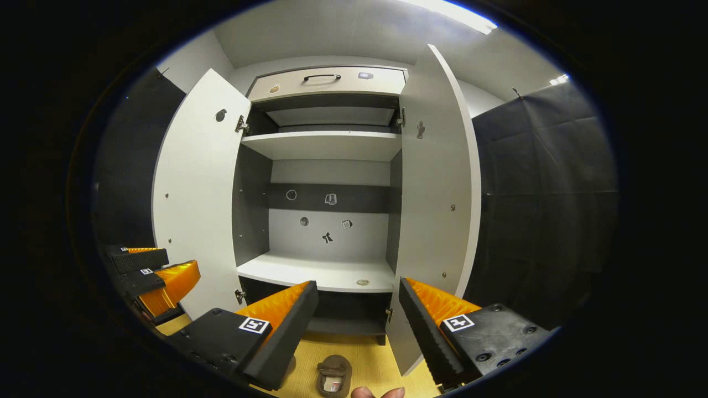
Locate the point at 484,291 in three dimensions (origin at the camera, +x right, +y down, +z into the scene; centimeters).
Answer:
(83.0, 64.2, 76.8)

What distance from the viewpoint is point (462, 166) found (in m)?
0.173

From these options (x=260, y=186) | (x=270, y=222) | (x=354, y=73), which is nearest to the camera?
(x=354, y=73)

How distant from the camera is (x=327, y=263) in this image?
24.39 inches

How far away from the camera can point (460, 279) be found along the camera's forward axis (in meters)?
0.154

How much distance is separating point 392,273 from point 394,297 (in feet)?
0.456

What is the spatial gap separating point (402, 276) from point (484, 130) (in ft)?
4.020

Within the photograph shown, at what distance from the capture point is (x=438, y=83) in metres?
0.188

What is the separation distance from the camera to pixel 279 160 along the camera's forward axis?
719 mm

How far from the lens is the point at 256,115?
0.466 m

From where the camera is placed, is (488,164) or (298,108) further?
(488,164)

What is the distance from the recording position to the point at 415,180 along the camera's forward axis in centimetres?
33.4

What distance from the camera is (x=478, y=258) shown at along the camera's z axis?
91.1 centimetres

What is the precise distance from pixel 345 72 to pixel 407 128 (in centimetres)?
30.8

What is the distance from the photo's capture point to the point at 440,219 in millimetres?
226

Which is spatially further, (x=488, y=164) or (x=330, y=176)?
(x=488, y=164)

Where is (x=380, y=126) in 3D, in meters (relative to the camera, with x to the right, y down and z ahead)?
(0.111, -0.383, 0.701)

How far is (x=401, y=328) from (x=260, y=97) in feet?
2.668

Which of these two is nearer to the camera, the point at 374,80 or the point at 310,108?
the point at 374,80

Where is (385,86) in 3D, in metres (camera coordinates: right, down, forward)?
(0.088, -0.392, 0.410)

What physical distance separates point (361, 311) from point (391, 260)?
0.253m

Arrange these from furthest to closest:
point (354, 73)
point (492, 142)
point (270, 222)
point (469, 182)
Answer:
point (492, 142)
point (270, 222)
point (354, 73)
point (469, 182)

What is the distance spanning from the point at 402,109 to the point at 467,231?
15.48 inches
